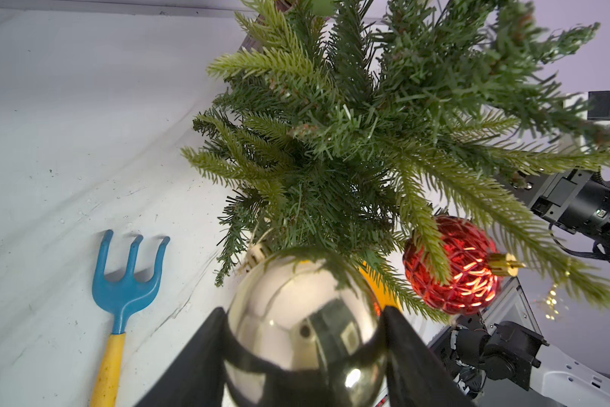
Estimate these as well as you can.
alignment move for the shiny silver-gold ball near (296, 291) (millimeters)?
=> 3 mm left and 27 mm up
